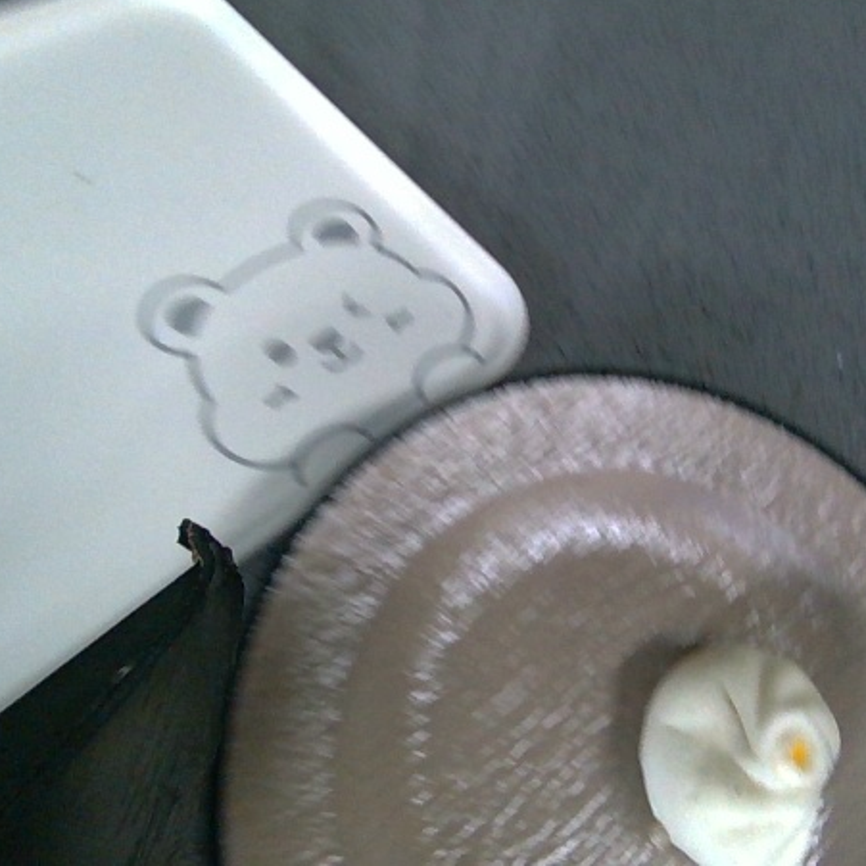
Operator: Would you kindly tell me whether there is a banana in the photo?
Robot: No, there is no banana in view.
Operator: How would the gripper need to translate, in its own coordinates, for its tips to touch the bun seen at (736, 751)? Answer in a sentence.
Robot: For the tool tip to get to the bun seen at (736, 751), move it 2.3 inches to the right, 4.2 inches down and 2.0 inches forward.
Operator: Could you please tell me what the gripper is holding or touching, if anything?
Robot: Nothing that can be seen
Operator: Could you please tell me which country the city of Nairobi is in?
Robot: Nairobi is in Kenya.
Operator: distance from camera to the plate seen at (504, 619)? Answer in a sentence.
Robot: The plate seen at (504, 619) is at a depth of 8.7 inches.
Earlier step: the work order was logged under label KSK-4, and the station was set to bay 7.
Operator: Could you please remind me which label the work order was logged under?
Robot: The work order was logged under label KSK-4.
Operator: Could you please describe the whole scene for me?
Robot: A round brownish plate with a ridged, shiny surface holds a pale, pleated bun-like item with a small orange spot. Beside it is a white tray-like object with rounded corners and a bear design, and both rest on a dark surface. A dark, pointed object shows at the lower left.
Operator: Tell me the horizontal and vertical moves to align the end effector with the plate seen at (504, 619). Answer in a sentence.
Robot: In the wrist camera view, aligning the jaws with the plate seen at (504, 619) takes a move of 0.1 inches to the left and 3.6 inches down.
